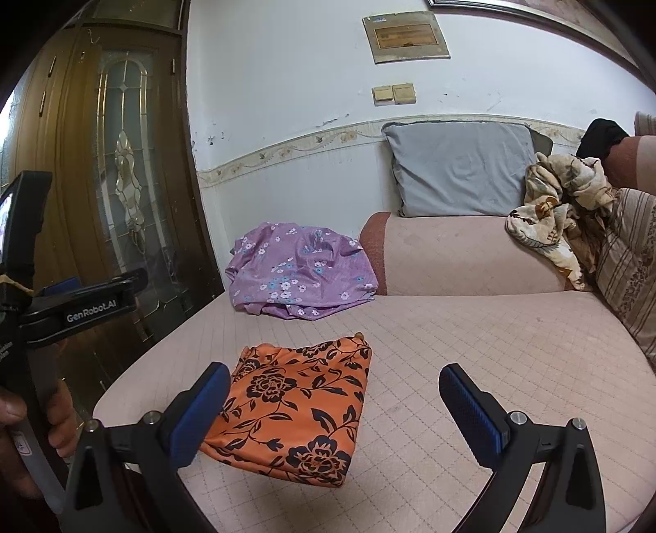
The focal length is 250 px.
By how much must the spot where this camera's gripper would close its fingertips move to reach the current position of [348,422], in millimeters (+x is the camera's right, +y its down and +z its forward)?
(21, 143, 174)

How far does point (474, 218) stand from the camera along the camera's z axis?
28.41 inches

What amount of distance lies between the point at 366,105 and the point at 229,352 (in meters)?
1.029

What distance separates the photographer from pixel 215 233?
50.05 inches

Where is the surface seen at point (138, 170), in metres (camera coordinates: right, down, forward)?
(-0.885, -0.543, 0.804)

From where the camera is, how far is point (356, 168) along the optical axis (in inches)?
37.72

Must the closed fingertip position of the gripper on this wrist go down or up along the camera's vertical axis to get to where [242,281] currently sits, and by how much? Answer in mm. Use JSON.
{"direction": "up", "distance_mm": 62}

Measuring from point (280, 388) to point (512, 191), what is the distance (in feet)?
3.030

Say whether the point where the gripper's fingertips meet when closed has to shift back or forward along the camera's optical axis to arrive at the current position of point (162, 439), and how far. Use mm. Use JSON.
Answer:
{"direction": "back", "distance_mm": 72}

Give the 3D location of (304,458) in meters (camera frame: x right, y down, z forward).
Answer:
(-0.034, 0.211, 0.259)

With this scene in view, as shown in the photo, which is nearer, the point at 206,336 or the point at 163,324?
the point at 206,336

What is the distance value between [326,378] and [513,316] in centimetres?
49.2

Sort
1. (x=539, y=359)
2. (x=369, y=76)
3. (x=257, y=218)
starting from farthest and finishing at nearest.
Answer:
(x=257, y=218) > (x=369, y=76) > (x=539, y=359)

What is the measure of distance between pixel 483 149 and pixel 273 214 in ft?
3.194

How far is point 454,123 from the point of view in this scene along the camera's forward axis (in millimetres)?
687

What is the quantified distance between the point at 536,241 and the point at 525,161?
33.3 centimetres

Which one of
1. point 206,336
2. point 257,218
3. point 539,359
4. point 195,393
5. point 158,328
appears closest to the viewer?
point 195,393

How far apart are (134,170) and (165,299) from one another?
641mm

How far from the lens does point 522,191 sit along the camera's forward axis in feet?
2.144

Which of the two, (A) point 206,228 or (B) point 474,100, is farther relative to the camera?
(A) point 206,228

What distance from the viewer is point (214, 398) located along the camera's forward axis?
9.3cm

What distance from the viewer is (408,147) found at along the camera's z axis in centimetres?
77.1

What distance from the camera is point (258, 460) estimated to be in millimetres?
257

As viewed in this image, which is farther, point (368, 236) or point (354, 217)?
point (354, 217)

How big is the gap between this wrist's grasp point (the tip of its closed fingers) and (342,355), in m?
0.328

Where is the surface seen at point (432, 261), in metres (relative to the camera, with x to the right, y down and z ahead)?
(0.300, -0.082, 0.709)

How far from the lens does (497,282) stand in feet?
2.101
